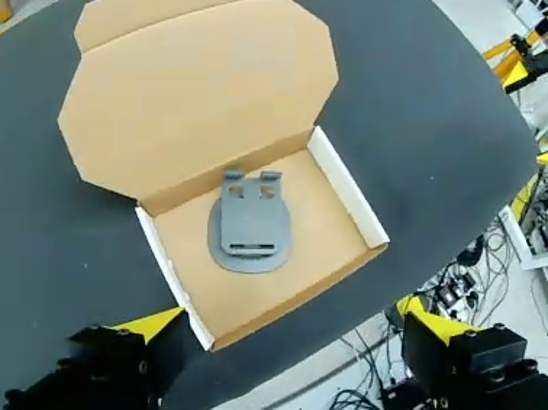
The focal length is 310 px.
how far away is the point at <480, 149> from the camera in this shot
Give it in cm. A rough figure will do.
about 39cm

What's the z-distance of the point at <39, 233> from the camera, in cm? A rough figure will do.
about 27cm

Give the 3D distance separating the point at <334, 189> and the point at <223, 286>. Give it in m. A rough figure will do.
about 0.15m

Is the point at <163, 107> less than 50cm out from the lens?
yes

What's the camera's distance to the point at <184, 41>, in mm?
about 217mm

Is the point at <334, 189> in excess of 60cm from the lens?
no

